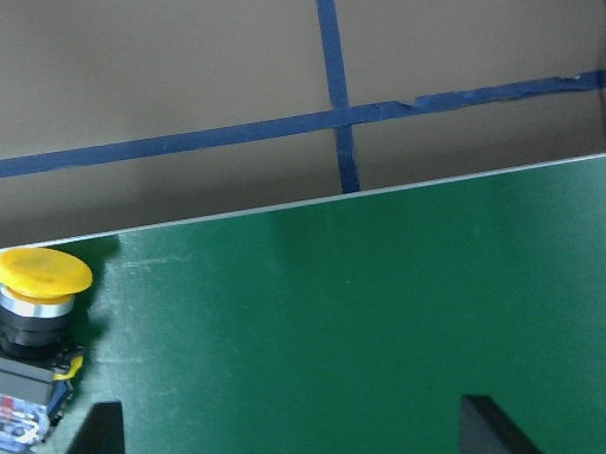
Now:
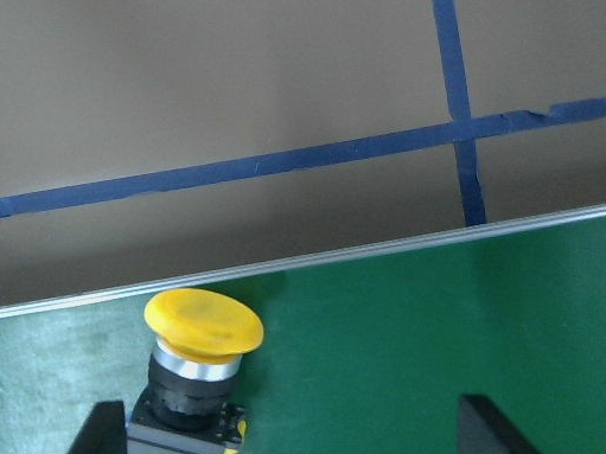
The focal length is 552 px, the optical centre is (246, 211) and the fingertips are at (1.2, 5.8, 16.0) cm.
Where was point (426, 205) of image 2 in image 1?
[309, 181]
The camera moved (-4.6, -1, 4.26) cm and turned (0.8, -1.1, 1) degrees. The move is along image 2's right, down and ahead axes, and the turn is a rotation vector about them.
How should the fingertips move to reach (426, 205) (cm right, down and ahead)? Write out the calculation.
Same point in image 1: (309, 181)
Lens distortion: small
Corrected for the turn = (309, 181) rotated by (-0.8, 1.1, -1) degrees = (319, 187)
Parallax in x = 319 - 426 = -107 px
Pixels from centre = 319 - 246 = 73 px
Depth = (focal length * move right - pixels from centre * move ahead) / parallax = (552 * (-4.6) - 73 * 4.26) / (-107) = (-2539.2 - 310.98) / (-107) = -2850.18 / (-107) = 26.6 cm
Right of the camera = (x - centre x) * depth / focal length = (426 - 246) * 26.6 / 552 = 8.7 cm
Down from the camera = (y - centre y) * depth / focal length = (205 - 211) * 26.6 / 552 = -0.3 cm
Offset = (right, down, depth) - fingertips = (8.7, -0.3, 26.6) - (1.2, 5.8, 16.0) = (7.5, -6.1, 10.6) cm
Between the fingers? no
